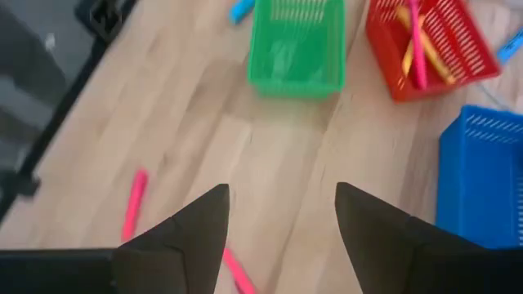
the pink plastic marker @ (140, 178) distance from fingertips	27.0 cm.
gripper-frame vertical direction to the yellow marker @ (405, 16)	Up.
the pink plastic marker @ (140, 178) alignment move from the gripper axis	Left 15.7 cm, down 9.4 cm.
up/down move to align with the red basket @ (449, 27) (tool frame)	Up 8.5 cm.
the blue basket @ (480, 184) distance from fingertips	34.0 cm.
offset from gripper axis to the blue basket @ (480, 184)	Right 26.2 cm, down 9.8 cm.
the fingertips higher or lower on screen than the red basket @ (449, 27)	Lower.
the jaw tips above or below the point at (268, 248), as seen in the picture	Above.
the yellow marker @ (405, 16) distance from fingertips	37.9 cm.
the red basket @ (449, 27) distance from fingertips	39.0 cm.
